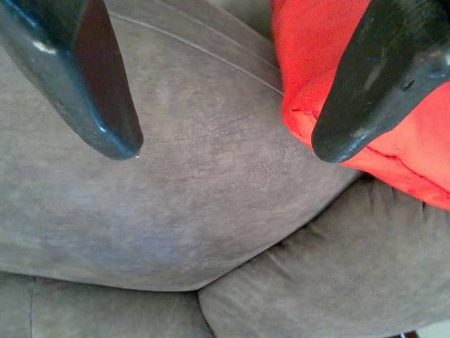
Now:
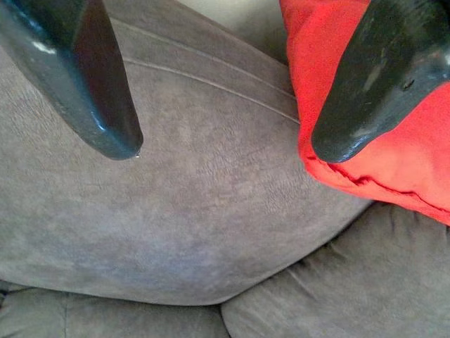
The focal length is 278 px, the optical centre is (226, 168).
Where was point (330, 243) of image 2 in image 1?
[310, 224]
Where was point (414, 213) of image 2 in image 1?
[392, 189]
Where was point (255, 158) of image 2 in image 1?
[237, 128]
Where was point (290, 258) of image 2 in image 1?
[270, 238]
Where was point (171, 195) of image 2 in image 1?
[147, 163]
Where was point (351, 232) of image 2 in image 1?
[331, 211]
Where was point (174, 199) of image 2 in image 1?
[150, 168]
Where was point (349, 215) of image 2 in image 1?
[330, 194]
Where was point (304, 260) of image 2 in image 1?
[283, 242]
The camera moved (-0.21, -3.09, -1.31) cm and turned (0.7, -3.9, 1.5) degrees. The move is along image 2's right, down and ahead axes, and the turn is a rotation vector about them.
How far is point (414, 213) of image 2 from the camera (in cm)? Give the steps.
In image 1: (392, 189)
Lens distortion: small
Without the rotation = (392, 189) rotated by (-0.7, 3.9, -1.5) degrees = (420, 189)
Disparity in y = 189 - 213 = -24 px
Pixels from centre = 189 - 168 = 21 px
Depth = (focal length * move down - pixels from centre * move ahead) / disparity = (278 * (-3.09) - 21 * (-1.31)) / (-24) = (-859.02 - (-27.51)) / (-24) = -831.51 / (-24) = 34.6 cm
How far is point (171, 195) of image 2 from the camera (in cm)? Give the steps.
In image 1: (147, 163)
Lens distortion: small
Without the rotation = (147, 163) rotated by (-0.7, 3.9, -1.5) degrees = (167, 168)
Disparity in y = 168 - 195 = -27 px
Pixels from centre = 168 - 168 = 0 px
Depth = (focal length * move down - pixels from centre * move ahead) / disparity = (278 * (-3.09) - 0 * (-1.31)) / (-27) = (-859.02 - 0) / (-27) = -859.02 / (-27) = 31.8 cm
